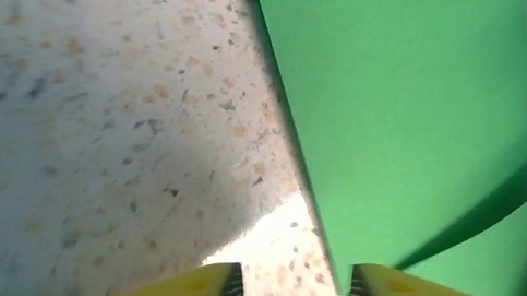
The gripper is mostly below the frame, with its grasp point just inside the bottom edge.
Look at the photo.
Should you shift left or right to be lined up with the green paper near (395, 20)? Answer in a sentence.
With the gripper as reference, the green paper near (395, 20) sits to the right.
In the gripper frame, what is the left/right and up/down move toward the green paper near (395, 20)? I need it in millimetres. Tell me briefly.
Shift 28 mm right and 45 mm up.
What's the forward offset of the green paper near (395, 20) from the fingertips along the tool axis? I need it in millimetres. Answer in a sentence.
The green paper near (395, 20) lies ahead of the gripper tips, along the gripper axis, by 56 mm.
